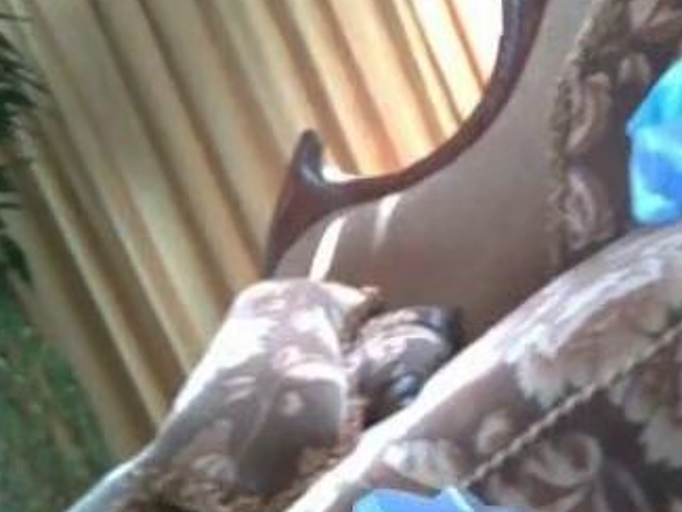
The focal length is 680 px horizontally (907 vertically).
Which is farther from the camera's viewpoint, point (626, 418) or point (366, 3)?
point (366, 3)

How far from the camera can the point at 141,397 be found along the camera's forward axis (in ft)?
9.38

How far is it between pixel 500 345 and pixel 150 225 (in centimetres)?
198.9

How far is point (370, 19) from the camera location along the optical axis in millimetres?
2378

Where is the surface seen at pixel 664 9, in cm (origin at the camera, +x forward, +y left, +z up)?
(125.9, -61.7, 35.8)

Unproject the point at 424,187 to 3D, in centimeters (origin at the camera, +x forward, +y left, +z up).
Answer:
(172.0, -21.3, 12.7)

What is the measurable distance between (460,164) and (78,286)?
69.19 inches

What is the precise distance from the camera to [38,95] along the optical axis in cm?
275.9

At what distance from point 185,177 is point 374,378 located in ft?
5.03

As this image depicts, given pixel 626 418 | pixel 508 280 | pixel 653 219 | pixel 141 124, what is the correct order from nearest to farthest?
pixel 626 418
pixel 653 219
pixel 508 280
pixel 141 124

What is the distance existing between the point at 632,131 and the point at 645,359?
0.55 metres

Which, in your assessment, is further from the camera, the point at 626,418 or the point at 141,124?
the point at 141,124

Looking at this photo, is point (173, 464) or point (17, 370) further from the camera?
point (17, 370)

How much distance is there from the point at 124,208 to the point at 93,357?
47.8cm

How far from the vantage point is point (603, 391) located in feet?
2.37

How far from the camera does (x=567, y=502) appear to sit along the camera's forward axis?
727 millimetres

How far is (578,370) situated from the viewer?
75.1 cm

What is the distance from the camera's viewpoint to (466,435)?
802mm

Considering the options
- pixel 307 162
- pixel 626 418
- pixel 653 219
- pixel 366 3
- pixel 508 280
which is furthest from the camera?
pixel 366 3

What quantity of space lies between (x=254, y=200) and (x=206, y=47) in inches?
16.69

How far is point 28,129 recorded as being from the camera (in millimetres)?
2788

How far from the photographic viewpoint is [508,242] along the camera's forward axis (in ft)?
5.12

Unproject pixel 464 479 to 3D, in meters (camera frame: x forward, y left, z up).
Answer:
(0.778, -0.145, -0.197)
